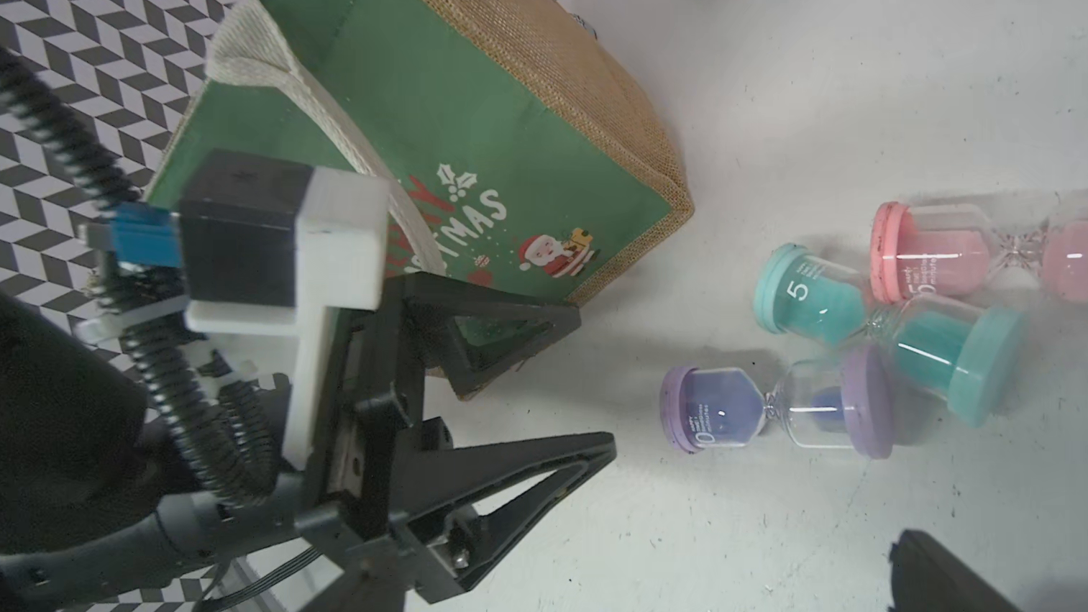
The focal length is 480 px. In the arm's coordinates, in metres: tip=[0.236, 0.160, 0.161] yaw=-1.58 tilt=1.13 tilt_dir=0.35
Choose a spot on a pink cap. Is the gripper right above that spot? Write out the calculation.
Pink cap: pixel (891, 212)
Where the gripper would land: (839, 593)
Error right in the picture ≈ 0.062 m
Error up in the picture ≈ 0.137 m
Picture right, in the arm's axes = (cos(yaw), sin(yaw)) = (cos(-1.58), sin(-1.58)) = (-0.009, -1.000)
Picture up, in the arm's axes = (-sin(yaw), cos(yaw)) = (1.000, -0.009)
Move = error right × picture right + error up × picture up = 0.062 × (-0.009, -1.000) + 0.137 × (1.000, -0.009) = (0.136, -0.063) m
New position = tip + move = (0.236, 0.160) + (0.136, -0.063) = (0.372, 0.097) m
Distance to move = √(0.136² + (-0.063)²) = 0.150 m
Lined up (within 0.02 m)? 0.150 ≥ 0.02, so no
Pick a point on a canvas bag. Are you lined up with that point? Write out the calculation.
Canvas bag: pixel (397, 60)
Where the gripper would land: (839, 593)
Error right in the picture ≈ -0.100 m
Error up in the picture ≈ 0.193 m
Picture right, in the arm's axes = (cos(yaw), sin(yaw)) = (cos(-1.58), sin(-1.58)) = (-0.009, -1.000)
Picture up, in the arm's axes = (-sin(yaw), cos(yaw)) = (1.000, -0.009)
Move = error right × picture right + error up × picture up = -0.100 × (-0.009, -1.000) + 0.193 × (1.000, -0.009) = (0.194, 0.098) m
New position = tip + move = (0.236, 0.160) + (0.194, 0.098) = (0.430, 0.258) m
Distance to move = √(0.194² + 0.098²) = 0.217 m
Lined up (within 0.02 m)? 0.217 ≥ 0.02, so no
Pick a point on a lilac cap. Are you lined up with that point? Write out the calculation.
Lilac cap: pixel (866, 398)
Where the gripper would land: (839, 593)
Error right in the picture ≈ 0.033 m
Error up in the picture ≈ 0.061 m
Picture right, in the arm's axes = (cos(yaw), sin(yaw)) = (cos(-1.58), sin(-1.58)) = (-0.009, -1.000)
Picture up, in the arm's axes = (-sin(yaw), cos(yaw)) = (1.000, -0.009)
Move = error right × picture right + error up × picture up = 0.033 × (-0.009, -1.000) + 0.061 × (1.000, -0.009) = (0.061, -0.034) m
New position = tip + move = (0.236, 0.160) + (0.061, -0.034) = (0.297, 0.126) m
Distance to move = √(0.061² + (-0.034)²) = 0.070 m
Lined up (within 0.02 m)? 0.070 ≥ 0.02, so no
